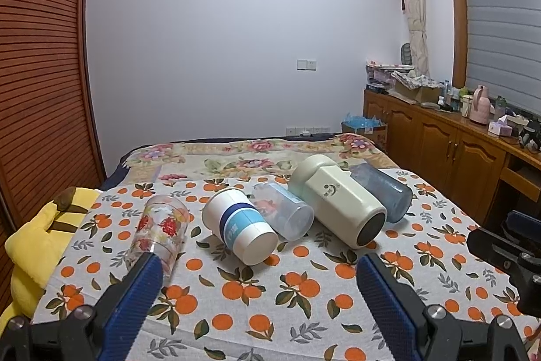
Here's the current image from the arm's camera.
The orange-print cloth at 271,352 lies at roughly 8.3 inches from the camera.
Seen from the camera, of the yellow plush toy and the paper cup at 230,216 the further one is the yellow plush toy.
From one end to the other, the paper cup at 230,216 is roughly 4.0 inches.
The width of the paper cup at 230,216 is 2.2 inches.
